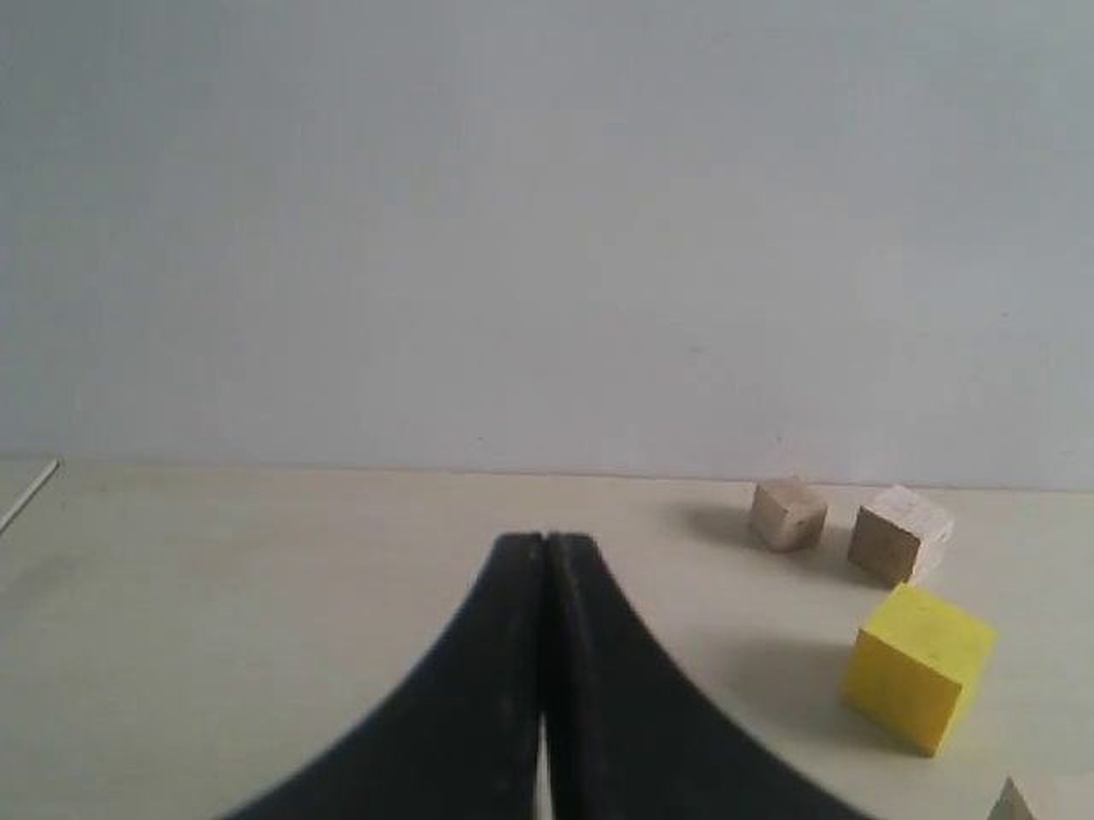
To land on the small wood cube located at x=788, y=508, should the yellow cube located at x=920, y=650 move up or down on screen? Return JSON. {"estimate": "up"}
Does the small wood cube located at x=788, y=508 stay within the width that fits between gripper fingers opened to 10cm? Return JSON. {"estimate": true}
